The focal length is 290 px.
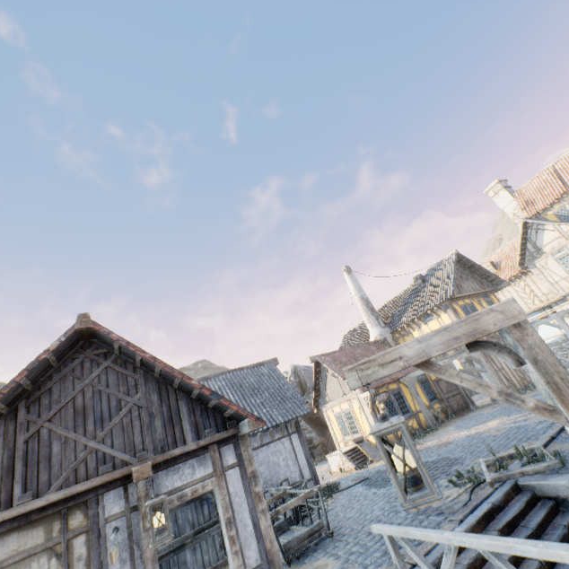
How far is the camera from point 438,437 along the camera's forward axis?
520 inches

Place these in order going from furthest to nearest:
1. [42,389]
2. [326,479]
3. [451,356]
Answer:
[451,356], [326,479], [42,389]

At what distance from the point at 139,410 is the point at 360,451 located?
1228cm

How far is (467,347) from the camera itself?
2.39 m

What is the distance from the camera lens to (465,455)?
9.41 meters

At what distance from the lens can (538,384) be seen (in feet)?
7.29

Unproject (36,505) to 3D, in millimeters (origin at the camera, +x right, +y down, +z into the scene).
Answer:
(-3977, 3552, 4594)

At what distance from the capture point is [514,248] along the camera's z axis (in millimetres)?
25235

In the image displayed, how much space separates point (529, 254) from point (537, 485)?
22238mm

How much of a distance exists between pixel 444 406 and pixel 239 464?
50.0 feet

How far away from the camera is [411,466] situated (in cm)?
213

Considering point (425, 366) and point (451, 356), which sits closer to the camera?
point (425, 366)

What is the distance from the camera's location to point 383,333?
66.5 ft

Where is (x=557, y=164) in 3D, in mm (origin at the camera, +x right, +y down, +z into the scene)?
(20751, -9064, 21869)

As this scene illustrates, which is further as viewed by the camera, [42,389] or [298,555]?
[298,555]

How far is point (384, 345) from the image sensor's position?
1994 centimetres

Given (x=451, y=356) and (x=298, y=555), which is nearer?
(x=298, y=555)

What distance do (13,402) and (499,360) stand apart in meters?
20.5

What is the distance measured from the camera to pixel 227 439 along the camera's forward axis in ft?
21.0

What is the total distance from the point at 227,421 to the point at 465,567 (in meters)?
4.83

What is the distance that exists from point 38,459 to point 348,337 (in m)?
25.1

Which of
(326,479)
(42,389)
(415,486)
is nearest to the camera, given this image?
(415,486)

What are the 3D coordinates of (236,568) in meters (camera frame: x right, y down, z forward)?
(-0.89, 5.26, 5.32)
